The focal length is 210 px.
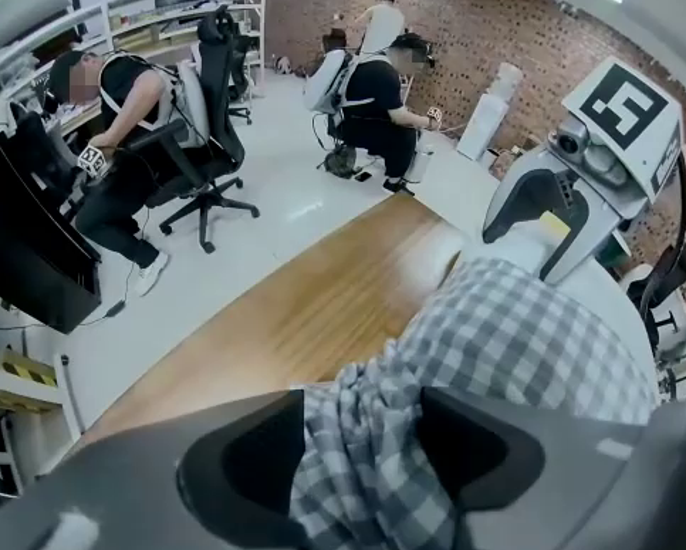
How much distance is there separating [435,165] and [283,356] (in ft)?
7.556

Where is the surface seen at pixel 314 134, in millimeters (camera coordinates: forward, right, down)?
(1942, -301, -1391)

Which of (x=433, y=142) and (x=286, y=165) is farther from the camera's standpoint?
(x=433, y=142)

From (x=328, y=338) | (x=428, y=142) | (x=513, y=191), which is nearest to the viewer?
(x=513, y=191)

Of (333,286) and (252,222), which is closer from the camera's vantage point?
(333,286)

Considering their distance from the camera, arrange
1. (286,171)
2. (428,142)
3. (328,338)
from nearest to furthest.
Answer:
1. (328,338)
2. (286,171)
3. (428,142)

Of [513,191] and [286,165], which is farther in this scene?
[286,165]

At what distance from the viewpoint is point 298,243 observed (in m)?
1.208

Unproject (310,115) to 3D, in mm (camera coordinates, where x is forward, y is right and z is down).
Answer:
(2204, -410, -1845)

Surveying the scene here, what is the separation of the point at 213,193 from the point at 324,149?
971 mm

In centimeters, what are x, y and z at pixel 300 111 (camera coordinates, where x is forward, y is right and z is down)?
(225.2, -54.3, -195.7)

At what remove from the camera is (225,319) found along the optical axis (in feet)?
0.843

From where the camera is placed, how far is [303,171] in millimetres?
1580

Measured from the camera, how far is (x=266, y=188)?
1427 mm

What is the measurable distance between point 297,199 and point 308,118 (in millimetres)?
1468

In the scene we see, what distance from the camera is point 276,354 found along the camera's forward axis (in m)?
0.243

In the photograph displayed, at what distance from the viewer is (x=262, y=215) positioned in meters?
1.289

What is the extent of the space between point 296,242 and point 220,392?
105.6 cm

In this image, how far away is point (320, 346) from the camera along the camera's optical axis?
0.837ft

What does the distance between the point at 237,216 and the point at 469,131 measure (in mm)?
2644

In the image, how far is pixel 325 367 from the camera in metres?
0.241

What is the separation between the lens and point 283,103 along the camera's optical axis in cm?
237.8

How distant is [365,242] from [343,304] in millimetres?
120
